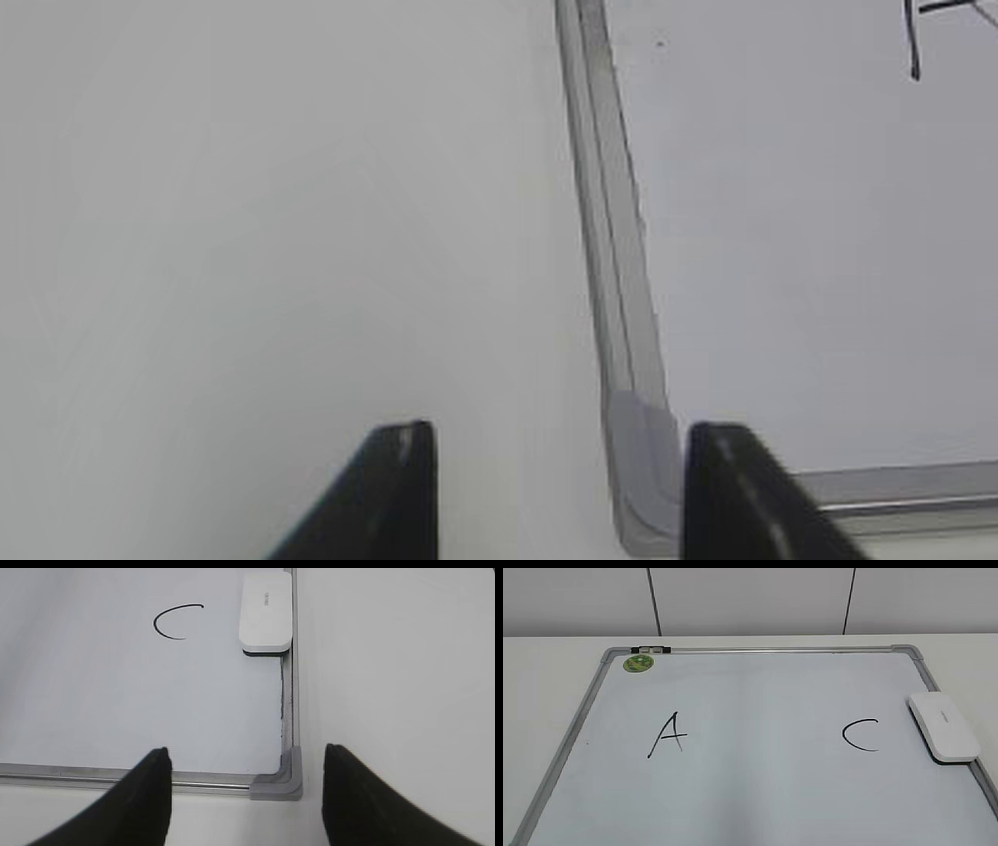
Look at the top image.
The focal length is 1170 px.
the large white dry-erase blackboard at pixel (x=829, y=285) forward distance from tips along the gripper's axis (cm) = 26
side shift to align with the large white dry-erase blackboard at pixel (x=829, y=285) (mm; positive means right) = +101
